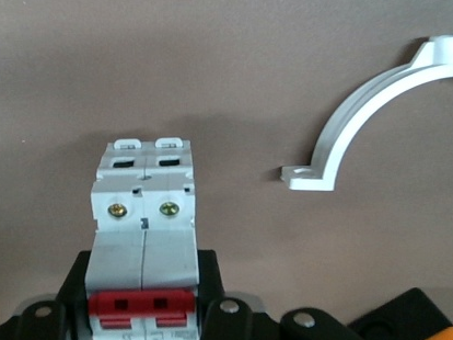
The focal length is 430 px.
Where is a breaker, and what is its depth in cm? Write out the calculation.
Pixel: (141, 281)
Opposite edges: (91, 256), (196, 256)
Span in the image = 196 − 91 = 105 px
True span ≈ 3.5 cm
Distance = focal length × true span ÷ span in the image = 430 × 3.5 ÷ 105 = 14.3 cm
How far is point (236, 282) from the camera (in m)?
0.24
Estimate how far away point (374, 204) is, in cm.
22.7
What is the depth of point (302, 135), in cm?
21.9
